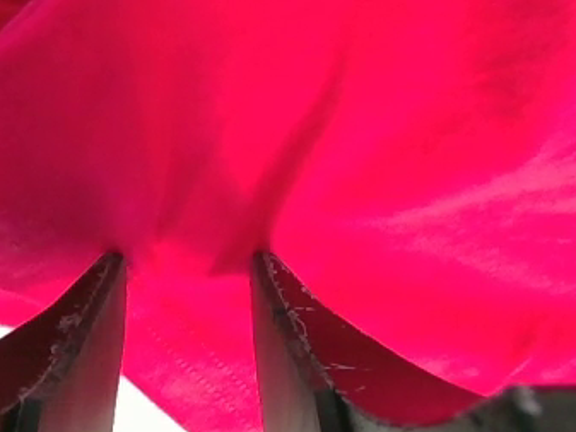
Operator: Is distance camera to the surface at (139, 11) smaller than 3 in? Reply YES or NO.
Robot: NO
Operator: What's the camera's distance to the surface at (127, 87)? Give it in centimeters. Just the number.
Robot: 12.8
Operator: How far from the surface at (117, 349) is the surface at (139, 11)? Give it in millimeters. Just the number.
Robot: 66
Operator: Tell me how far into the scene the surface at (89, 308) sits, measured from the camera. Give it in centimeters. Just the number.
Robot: 10.6
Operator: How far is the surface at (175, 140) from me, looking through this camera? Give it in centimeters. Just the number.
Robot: 13.7
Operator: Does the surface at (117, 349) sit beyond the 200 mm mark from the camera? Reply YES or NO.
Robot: NO
